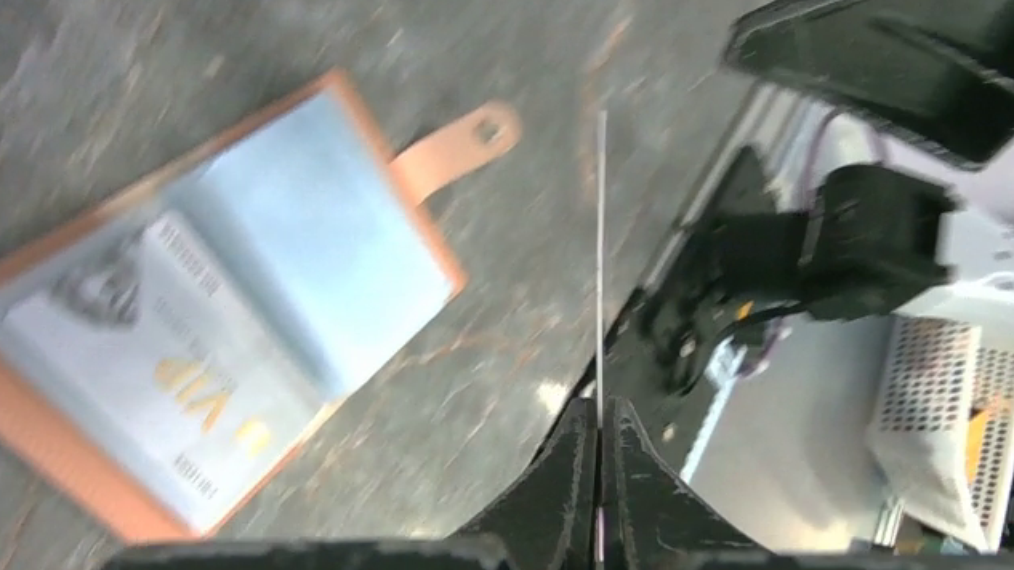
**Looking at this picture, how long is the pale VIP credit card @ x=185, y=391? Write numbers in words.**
nine centimetres

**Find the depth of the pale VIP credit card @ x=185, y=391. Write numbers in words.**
twenty-three centimetres

